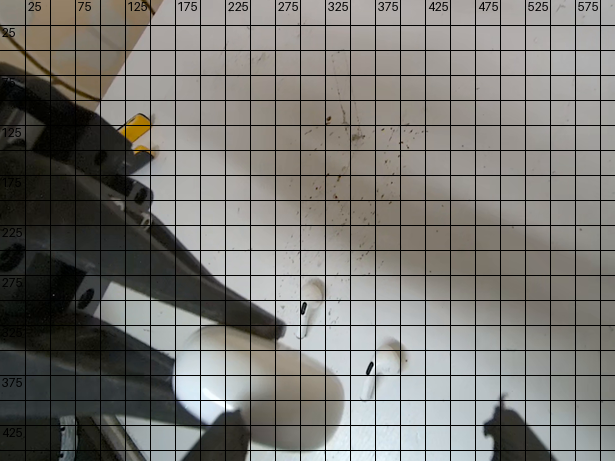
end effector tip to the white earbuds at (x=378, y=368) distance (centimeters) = 16.1
